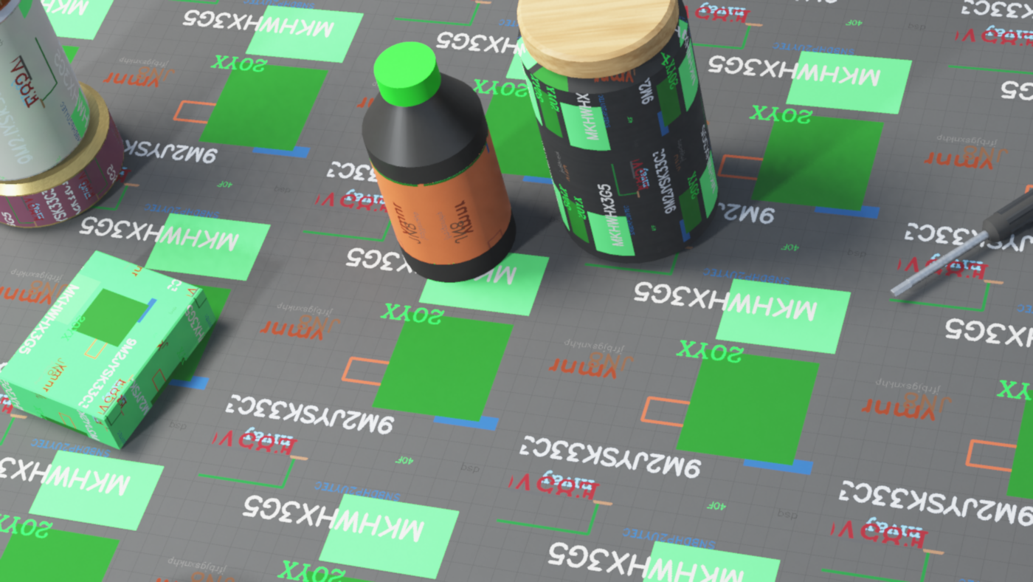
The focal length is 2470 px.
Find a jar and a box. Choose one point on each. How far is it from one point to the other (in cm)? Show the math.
Jar: pixel (620, 123), depth ≈ 115.6 cm
Box: pixel (107, 348), depth ≈ 123.7 cm
Gap across the image ≈ 27.5 cm
Depth gap = 123.7 − 115.6 = 8.1 cm
Distance = √(gap across the image² + depth gap²) = √(27.5² + 8.1²) = 28.7 cm
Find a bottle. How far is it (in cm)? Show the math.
Pixel: (437, 168)
Edge pixels: (377, 180), (492, 142)
Span in pixels = √((492 − 377)² + (180 − 142)²) = 121 px
Actual span ≈ 5.9 cm
Distance = focal length × actual span / span in pixels = 2470 × 5.9 / 121 = 120.4 cm
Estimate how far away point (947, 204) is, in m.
1.230
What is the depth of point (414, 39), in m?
1.372
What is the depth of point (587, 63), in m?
1.130
